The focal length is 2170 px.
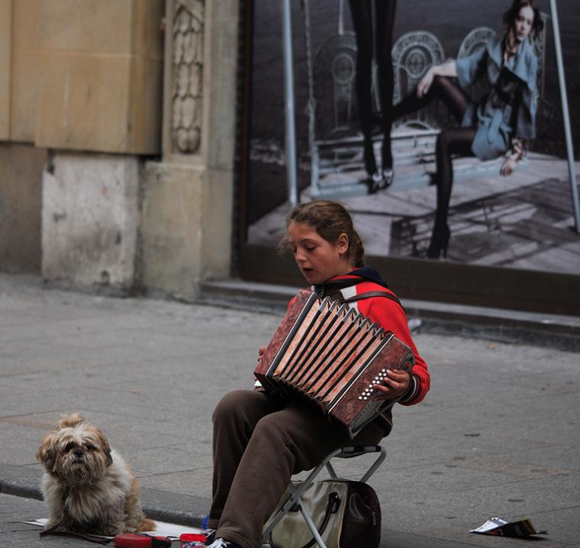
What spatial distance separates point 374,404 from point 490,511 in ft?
5.55

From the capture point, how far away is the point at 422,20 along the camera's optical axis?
60.8 feet

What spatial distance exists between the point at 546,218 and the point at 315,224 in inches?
358

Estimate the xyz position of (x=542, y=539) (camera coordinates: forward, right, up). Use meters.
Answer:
(8.91, 1.03, -1.09)

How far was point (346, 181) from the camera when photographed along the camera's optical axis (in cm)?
1944

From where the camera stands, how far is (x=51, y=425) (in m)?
12.4

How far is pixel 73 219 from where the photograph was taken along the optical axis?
21165 millimetres

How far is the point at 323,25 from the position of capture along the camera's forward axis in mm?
19500

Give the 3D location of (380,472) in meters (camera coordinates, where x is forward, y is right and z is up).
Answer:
(10.94, 0.46, -1.00)

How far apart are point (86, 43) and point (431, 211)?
4178 mm

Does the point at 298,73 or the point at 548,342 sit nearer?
the point at 548,342

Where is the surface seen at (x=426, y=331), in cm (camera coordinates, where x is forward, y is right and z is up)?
(1796, 113, -48)

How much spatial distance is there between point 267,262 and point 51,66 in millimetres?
2917

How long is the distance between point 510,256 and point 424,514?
8.48 metres

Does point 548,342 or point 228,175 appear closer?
point 548,342

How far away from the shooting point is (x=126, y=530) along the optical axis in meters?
9.06

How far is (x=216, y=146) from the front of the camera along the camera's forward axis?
66.6ft

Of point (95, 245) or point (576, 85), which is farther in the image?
point (95, 245)

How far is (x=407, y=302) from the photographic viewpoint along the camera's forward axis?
18622mm

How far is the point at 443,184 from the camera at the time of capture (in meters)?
18.4

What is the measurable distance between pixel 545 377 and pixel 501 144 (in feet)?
10.4
